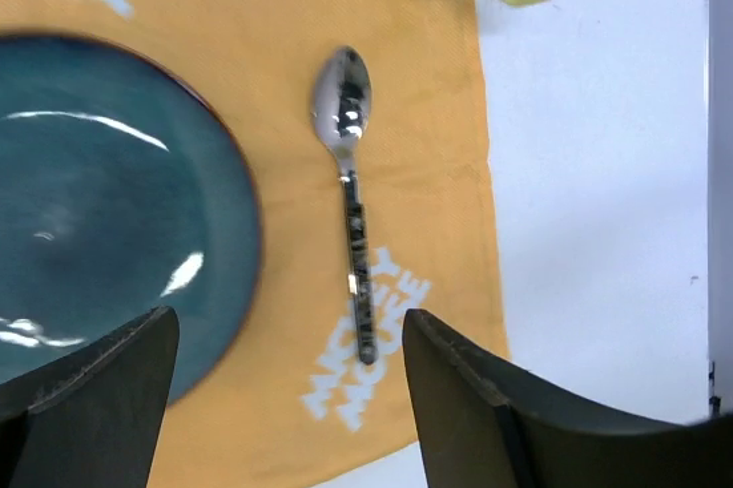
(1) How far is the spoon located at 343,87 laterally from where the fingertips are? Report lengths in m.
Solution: 0.025m to the right, approximately.
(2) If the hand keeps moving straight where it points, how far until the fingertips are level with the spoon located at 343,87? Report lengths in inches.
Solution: 7.8in along the approach axis.
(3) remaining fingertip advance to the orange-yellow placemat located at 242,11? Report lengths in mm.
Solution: Around 231mm forward.
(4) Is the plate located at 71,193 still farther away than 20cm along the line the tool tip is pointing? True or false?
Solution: False
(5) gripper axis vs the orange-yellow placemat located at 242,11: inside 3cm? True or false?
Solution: False
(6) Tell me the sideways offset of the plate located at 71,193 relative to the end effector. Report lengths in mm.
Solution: 125mm to the left, roughly.
